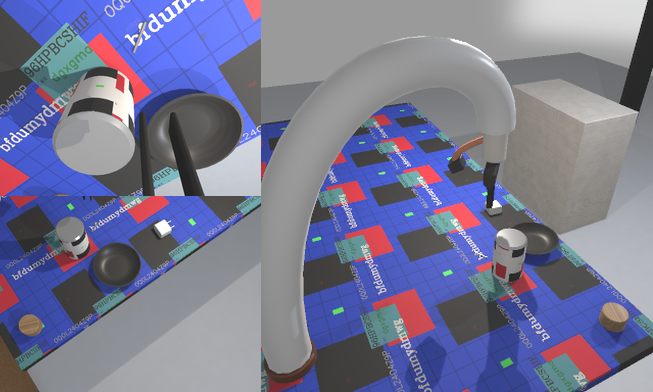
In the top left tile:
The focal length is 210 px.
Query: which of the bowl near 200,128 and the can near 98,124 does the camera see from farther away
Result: The bowl.
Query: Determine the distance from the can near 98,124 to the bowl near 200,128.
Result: 18.8 centimetres.
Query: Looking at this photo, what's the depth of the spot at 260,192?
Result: 164.5 centimetres.
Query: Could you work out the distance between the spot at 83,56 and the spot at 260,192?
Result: 192.4 centimetres.
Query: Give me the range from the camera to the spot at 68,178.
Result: 36.3 centimetres.
